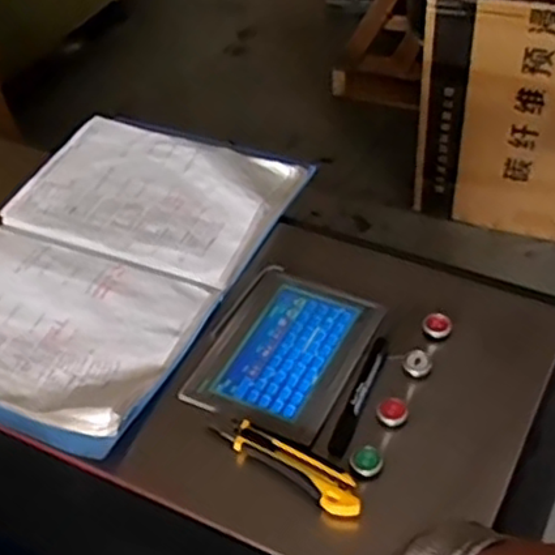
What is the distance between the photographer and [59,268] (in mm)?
878

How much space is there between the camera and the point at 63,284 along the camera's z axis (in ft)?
2.830

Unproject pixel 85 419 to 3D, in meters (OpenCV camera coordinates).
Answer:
(-0.180, 0.135, 0.717)

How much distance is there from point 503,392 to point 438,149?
1173mm

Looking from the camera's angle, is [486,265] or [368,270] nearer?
[368,270]

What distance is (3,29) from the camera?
2365 millimetres

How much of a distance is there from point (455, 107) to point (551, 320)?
3.472ft

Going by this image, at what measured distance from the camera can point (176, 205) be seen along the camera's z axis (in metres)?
0.939

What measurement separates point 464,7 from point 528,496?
1202 mm

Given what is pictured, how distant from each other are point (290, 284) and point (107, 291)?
200 millimetres

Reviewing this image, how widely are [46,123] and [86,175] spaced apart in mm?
1588

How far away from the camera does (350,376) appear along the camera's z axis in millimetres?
751

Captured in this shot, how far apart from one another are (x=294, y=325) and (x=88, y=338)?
8.52 inches

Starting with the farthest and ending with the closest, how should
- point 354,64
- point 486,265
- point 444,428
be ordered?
point 354,64 > point 486,265 > point 444,428

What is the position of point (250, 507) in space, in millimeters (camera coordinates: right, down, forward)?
(-24, 208, 677)

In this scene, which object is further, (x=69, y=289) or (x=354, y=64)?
(x=354, y=64)

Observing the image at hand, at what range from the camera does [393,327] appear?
80.0cm

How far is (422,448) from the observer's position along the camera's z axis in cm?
71.2

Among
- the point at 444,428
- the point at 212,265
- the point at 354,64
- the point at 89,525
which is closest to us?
the point at 89,525

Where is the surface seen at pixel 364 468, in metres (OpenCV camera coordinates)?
(0.078, 0.171, 0.672)

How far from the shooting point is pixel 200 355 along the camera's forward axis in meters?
0.792

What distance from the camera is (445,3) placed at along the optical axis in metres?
1.646

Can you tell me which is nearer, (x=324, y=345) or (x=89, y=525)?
(x=89, y=525)
